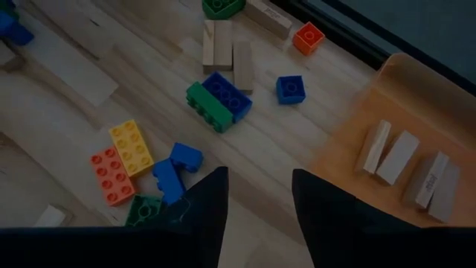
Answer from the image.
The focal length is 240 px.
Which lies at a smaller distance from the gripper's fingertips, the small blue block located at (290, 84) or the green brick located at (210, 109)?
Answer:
green brick
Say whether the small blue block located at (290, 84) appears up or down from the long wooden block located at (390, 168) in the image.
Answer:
up
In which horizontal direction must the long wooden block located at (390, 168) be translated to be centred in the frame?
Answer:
left
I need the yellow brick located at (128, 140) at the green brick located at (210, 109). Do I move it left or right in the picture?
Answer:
right
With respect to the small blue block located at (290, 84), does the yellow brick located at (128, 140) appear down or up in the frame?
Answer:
down
